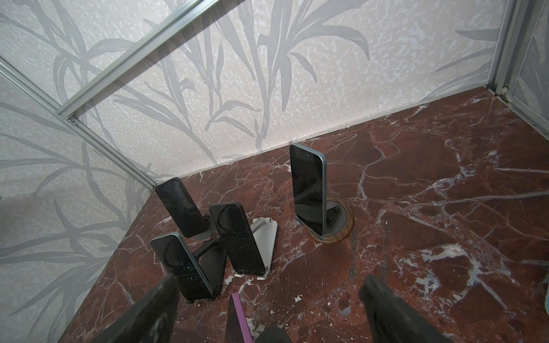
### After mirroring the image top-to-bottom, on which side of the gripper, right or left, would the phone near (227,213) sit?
left

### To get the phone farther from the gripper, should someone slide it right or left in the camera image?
left

